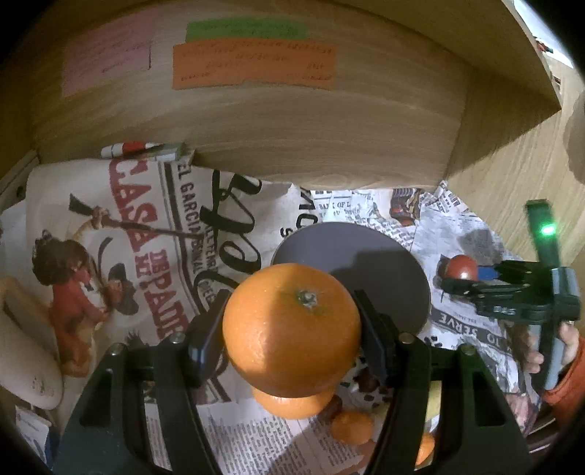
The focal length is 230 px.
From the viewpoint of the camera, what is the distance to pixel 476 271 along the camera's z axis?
205 millimetres

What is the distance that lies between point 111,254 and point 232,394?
17.8 centimetres

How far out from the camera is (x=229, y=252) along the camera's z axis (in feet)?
0.854

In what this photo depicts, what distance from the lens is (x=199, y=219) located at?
204mm

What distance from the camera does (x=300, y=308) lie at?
0.262ft

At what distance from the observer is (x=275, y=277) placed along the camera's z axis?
0.092 m

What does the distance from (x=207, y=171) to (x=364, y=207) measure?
288 mm

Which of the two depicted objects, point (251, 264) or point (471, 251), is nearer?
point (251, 264)

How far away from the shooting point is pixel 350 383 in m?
0.171

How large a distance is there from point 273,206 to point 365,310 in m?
0.222

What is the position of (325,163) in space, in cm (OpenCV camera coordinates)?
(5.0, -11.3, 33.6)

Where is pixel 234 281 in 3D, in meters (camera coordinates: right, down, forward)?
(-0.067, 0.053, 0.250)

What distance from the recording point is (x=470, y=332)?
0.202 metres

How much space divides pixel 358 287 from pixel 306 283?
0.603 ft

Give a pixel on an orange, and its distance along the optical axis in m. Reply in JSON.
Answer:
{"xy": [291, 328], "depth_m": 0.073}

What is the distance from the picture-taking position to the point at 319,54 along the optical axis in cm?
22.0

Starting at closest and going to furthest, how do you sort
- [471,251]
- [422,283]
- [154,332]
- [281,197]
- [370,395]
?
[370,395], [154,332], [422,283], [281,197], [471,251]

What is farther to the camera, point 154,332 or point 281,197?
point 281,197
